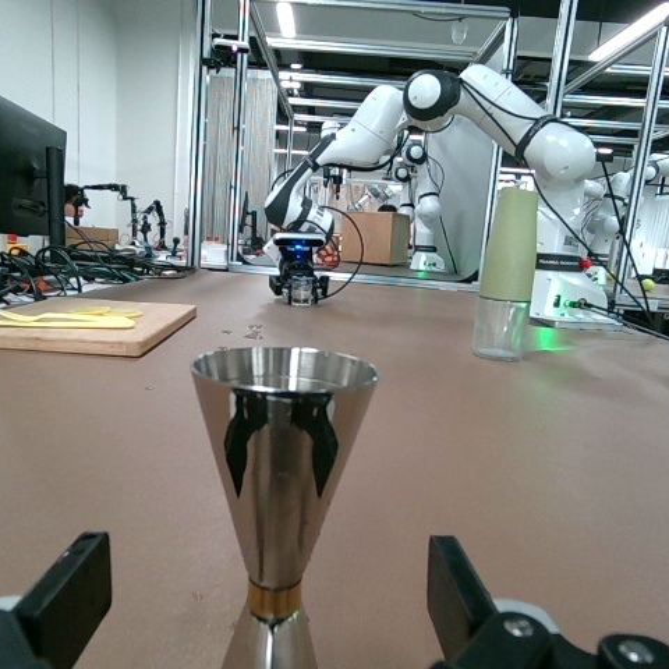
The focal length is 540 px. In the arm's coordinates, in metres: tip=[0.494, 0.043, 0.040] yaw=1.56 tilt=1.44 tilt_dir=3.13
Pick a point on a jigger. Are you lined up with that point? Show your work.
Jigger: pixel (283, 410)
Going straight down, the gripper lands at: (271, 544)
Offset right in the image ~ 0.003 m
Offset up in the image ~ -0.033 m (measured in the arm's xy plane; from this camera angle, the point appears above the landing spot)
Image right, in the arm's axes = (cos(yaw), sin(yaw)) = (cos(1.56), sin(1.56)) = (0.011, 1.000)
Image up, in the arm's axes = (-sin(yaw), cos(yaw)) = (-1.000, 0.011)
Move = offset right * image right + offset up * image up = 0.003 * (0.011, 1.000) + (-0.033) * (-1.000, 0.011) = (0.033, 0.003) m
Goal = tip + move = (0.494, 0.043) + (0.033, 0.003) = (0.527, 0.046) m
Distance to move = sqrt(0.033**2 + 0.003**2) = 0.033 m
Lined up (within 0.02 m)? 0.033 >= 0.02, so no
